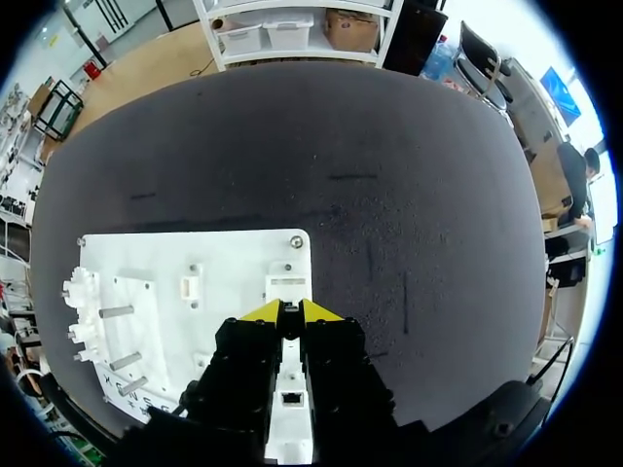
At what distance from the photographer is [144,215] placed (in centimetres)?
16.9

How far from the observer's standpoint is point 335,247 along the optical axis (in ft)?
0.540

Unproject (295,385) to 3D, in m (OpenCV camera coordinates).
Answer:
(-0.004, 0.123, 0.125)

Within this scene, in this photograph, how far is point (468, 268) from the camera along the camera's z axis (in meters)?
0.161

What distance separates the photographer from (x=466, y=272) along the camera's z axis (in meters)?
0.160

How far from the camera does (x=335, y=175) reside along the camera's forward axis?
0.177 metres

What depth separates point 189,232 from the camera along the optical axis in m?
0.166

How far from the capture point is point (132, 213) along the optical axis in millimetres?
169

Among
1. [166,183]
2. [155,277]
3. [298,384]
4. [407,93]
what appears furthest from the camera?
[407,93]

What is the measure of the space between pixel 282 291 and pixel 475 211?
0.738 ft

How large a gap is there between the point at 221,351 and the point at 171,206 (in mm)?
160

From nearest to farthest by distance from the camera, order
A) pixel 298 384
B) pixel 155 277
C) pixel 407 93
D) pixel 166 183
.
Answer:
pixel 298 384 → pixel 155 277 → pixel 166 183 → pixel 407 93

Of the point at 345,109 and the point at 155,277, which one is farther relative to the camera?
the point at 345,109

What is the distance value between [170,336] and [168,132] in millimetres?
218

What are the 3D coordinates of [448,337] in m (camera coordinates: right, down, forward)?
(0.151, 0.112, 0.147)

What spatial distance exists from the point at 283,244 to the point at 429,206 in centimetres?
14.4

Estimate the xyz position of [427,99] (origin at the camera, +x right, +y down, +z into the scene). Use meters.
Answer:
(0.176, -0.176, 0.203)

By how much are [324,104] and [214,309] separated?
225 millimetres

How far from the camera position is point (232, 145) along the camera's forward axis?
18.3 cm

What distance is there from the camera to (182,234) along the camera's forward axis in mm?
157

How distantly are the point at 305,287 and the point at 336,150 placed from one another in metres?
0.127

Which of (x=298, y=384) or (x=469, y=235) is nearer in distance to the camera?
(x=298, y=384)

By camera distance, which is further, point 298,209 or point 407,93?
point 407,93
